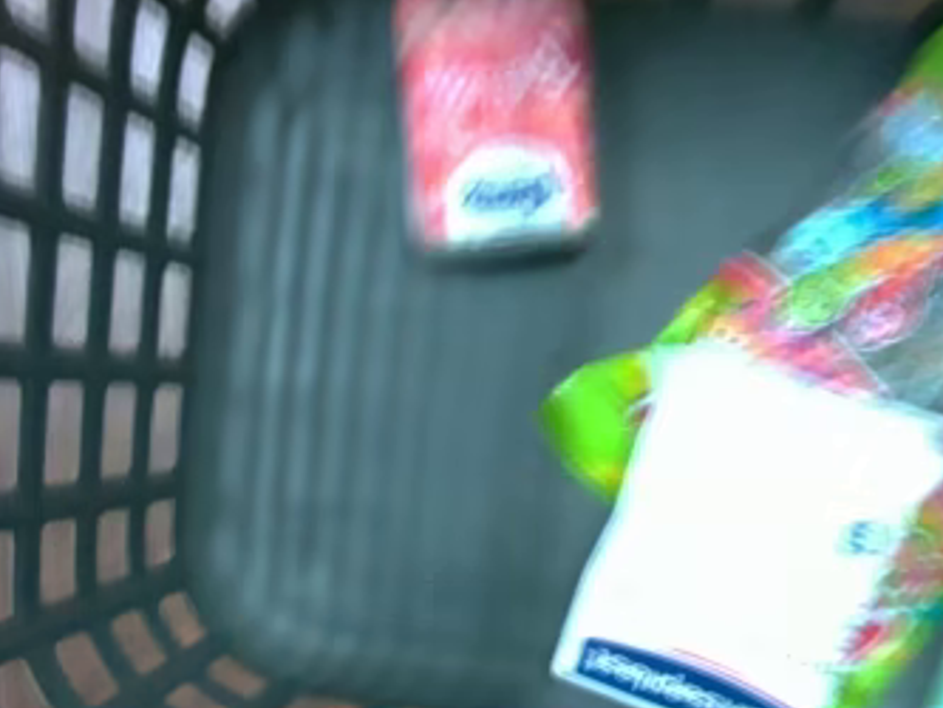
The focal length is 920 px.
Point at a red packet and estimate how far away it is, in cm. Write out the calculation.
Pixel: (496, 75)
Endpoints: (407, 117), (591, 107)
Apparent span = sqrt((591 - 407)^2 + (117 - 107)^2) = 184 px
True span: about 5.4 cm
Depth = focal length * true span / apparent span = 920 * 5.4 / 184 = 27.0 cm
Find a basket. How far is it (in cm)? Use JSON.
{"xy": [148, 528], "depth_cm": 27.0}
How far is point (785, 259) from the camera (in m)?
0.267
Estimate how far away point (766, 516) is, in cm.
25.2
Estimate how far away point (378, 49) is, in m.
0.286
